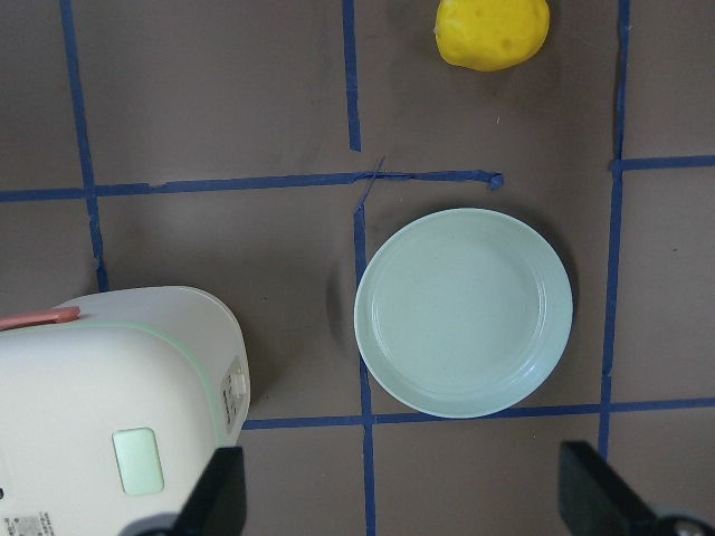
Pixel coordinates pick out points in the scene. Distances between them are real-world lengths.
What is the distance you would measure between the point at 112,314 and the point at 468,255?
29.8 centimetres

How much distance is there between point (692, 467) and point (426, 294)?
1.105 ft

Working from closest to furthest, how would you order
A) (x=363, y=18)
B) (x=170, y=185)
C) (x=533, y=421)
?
(x=363, y=18) < (x=170, y=185) < (x=533, y=421)

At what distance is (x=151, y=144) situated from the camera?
46.4 centimetres

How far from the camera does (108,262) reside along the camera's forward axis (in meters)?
0.485

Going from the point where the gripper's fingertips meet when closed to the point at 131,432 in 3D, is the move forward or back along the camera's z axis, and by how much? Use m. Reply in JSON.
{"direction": "forward", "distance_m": 0.158}

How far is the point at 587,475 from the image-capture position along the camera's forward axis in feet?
0.418

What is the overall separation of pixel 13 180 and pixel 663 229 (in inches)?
23.64

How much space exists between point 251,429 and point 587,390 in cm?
33.6

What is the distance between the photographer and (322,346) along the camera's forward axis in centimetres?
50.2

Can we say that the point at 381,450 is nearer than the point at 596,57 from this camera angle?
No

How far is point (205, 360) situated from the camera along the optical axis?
361mm

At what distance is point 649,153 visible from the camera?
46.6 cm

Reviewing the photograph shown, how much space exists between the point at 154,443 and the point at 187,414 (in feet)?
0.082

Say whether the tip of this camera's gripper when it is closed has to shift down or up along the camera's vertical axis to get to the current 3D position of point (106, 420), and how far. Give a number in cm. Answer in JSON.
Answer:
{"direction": "down", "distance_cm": 3.6}

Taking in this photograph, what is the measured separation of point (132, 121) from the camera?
0.460 meters

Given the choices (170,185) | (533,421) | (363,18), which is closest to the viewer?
(363,18)

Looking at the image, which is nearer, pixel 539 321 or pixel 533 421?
pixel 539 321

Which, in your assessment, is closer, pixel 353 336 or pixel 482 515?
pixel 353 336

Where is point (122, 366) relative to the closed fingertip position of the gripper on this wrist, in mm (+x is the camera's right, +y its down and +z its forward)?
(-159, 3, 156)

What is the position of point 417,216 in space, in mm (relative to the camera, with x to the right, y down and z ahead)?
(49, -45, 477)

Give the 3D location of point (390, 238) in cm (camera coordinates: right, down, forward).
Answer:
(2.3, -2.3, 46.1)

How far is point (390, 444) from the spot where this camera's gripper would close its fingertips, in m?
0.382

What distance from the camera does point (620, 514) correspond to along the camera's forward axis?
11.1cm

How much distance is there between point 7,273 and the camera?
48.7 centimetres

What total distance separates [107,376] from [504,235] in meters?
0.333

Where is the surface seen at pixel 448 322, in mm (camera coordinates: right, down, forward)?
(80, 54, 488)
